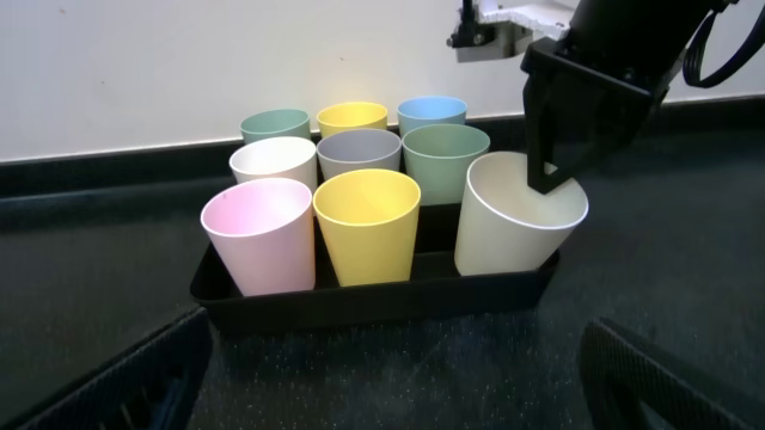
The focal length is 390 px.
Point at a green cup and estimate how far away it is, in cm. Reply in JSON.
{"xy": [442, 145], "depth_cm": 41.8}
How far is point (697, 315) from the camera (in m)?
0.287
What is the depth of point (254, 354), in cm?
28.3
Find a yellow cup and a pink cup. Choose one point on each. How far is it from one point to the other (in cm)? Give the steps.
Yellow cup: at (367, 198), depth ~ 32.6 cm
Pink cup: at (258, 214), depth ~ 32.0 cm
Offset in the image plane ~ 9.1 cm
Depth offset = 32.6 - 32.0 = 0.6 cm
Total distance = sqrt(offset in the image plane**2 + depth offset**2) = sqrt(9.1**2 + 0.6**2) = 9.1 cm
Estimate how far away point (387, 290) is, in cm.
28.0
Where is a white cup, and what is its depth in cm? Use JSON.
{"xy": [516, 250], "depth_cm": 26.1}
